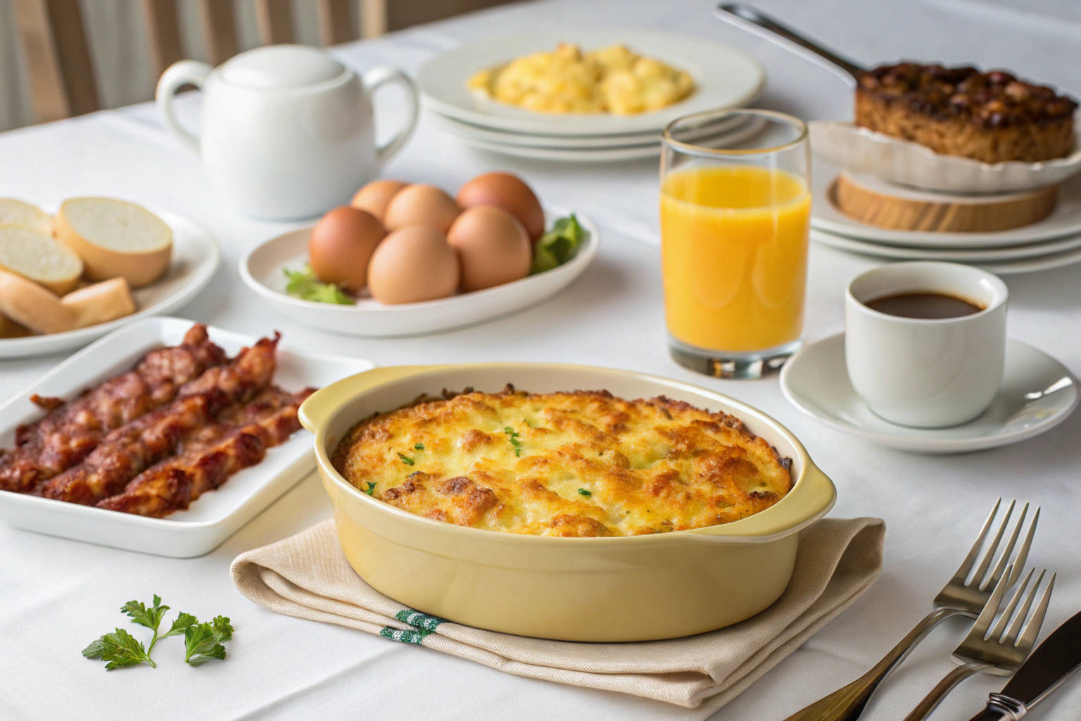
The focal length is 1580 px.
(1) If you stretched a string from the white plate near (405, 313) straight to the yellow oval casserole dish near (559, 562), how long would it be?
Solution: About 295 mm
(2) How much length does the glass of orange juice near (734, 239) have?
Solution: About 137 mm
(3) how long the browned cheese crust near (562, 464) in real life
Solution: About 188 mm
